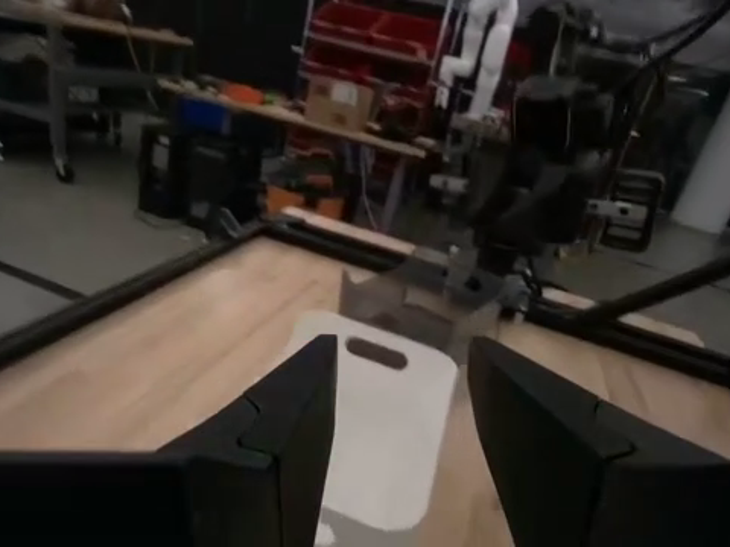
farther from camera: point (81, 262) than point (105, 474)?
Yep
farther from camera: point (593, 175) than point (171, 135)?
Nope
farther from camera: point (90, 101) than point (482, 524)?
Yep
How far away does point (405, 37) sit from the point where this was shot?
Approximately 2.59m
